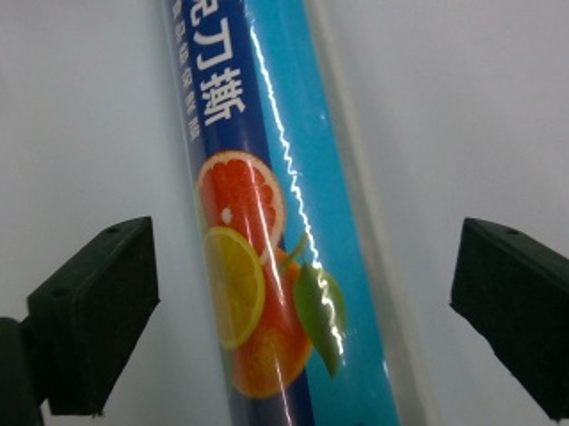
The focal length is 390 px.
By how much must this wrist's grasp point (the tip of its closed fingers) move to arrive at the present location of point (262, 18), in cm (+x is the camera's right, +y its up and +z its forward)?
(-1.2, 6.6, 0.5)

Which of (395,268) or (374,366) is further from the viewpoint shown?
(395,268)

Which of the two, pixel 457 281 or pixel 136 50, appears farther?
pixel 136 50

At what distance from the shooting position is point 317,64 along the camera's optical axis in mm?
123

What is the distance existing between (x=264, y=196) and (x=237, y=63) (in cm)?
4.2

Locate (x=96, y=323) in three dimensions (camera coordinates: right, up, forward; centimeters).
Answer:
(-3.3, -2.0, 6.7)

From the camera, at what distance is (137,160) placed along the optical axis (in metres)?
0.160

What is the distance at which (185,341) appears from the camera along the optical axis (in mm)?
143

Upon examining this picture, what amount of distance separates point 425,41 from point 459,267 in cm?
14.0

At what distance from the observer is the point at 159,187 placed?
0.519ft

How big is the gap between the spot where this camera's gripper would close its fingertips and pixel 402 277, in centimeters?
6.6

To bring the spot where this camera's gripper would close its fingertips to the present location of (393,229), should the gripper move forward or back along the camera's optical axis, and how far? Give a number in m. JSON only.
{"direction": "forward", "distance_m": 0.051}

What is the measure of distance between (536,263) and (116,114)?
160 millimetres

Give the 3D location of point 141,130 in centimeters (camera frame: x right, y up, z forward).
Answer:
(-6.2, 3.6, 16.4)

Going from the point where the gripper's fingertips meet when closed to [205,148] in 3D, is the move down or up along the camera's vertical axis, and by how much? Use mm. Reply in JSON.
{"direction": "up", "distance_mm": 25}

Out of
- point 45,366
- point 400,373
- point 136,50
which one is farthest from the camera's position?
point 136,50

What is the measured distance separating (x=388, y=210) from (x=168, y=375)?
109 mm

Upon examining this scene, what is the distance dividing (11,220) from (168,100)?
0.080m

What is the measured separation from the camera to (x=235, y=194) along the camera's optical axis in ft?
0.346

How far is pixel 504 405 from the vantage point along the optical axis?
0.149 meters

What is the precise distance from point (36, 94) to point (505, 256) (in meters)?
0.185

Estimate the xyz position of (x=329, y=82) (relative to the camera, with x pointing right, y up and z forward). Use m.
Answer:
(0.021, 0.061, 0.181)

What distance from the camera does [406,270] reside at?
0.159 metres

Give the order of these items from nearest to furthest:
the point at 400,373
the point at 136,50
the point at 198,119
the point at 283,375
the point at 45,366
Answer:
the point at 45,366
the point at 283,375
the point at 198,119
the point at 400,373
the point at 136,50

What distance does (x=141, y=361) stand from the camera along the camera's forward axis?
0.456ft

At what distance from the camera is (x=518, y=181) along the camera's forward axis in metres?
0.176

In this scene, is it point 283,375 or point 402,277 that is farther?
point 402,277
